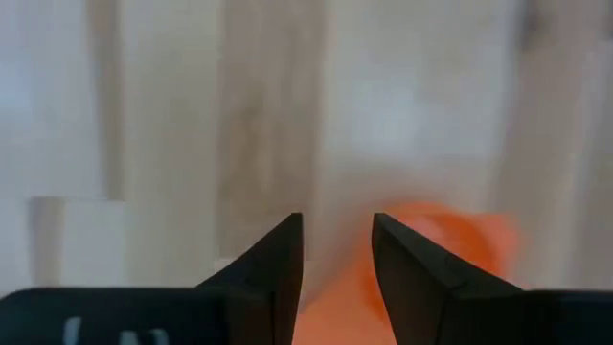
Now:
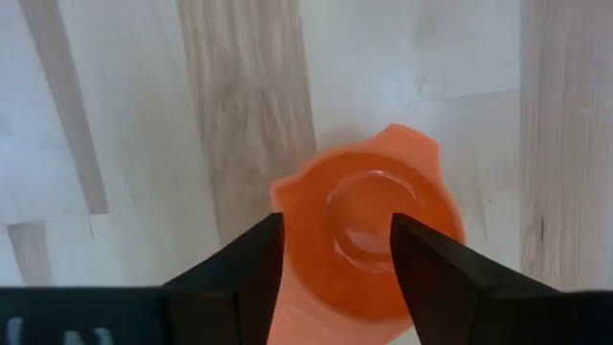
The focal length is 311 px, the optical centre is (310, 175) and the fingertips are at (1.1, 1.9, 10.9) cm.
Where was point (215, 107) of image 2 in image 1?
[236, 122]
